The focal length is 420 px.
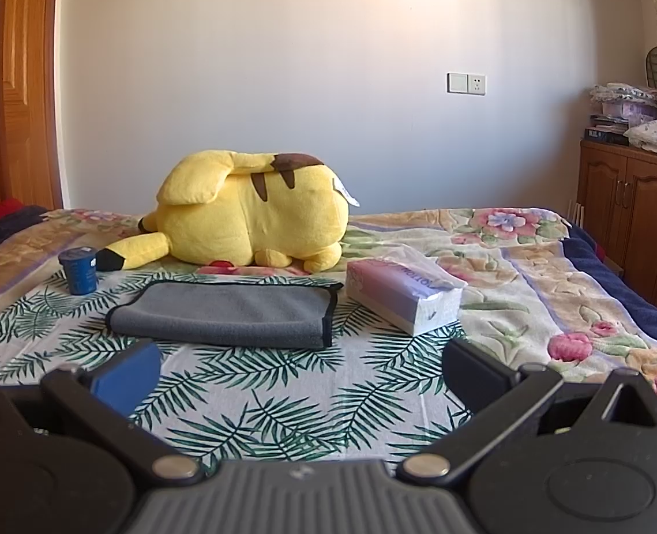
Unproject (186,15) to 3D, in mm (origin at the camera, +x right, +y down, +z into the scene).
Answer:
(-585, -1050, 1493)

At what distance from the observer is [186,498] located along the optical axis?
5.1 cm

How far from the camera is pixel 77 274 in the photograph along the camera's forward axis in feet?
1.887

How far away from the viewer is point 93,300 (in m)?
0.573

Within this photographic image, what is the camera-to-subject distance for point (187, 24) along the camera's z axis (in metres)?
1.508

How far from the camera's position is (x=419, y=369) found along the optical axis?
0.452 m

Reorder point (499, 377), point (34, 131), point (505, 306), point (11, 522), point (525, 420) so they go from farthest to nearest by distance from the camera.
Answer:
point (34, 131)
point (505, 306)
point (499, 377)
point (525, 420)
point (11, 522)

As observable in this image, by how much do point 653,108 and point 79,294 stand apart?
1.942m

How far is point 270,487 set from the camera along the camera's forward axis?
5.5cm

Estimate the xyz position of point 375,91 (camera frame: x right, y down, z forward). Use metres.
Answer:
(0.195, -0.696, 1.598)

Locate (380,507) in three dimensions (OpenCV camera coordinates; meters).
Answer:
(0.007, 0.033, 0.051)

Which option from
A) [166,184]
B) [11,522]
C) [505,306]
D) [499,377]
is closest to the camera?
[11,522]

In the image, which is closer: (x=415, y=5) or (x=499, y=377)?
(x=499, y=377)

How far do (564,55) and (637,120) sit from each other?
0.441 m

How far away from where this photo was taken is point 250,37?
1.532m

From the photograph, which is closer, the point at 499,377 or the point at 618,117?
the point at 499,377

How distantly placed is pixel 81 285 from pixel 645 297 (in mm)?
1604

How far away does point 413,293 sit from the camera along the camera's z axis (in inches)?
20.05

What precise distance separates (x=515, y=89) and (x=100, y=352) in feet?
5.724

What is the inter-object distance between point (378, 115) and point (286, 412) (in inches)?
57.99

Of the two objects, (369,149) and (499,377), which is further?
(369,149)

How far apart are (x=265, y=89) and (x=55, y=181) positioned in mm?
1079

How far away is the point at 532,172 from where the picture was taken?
1669 millimetres
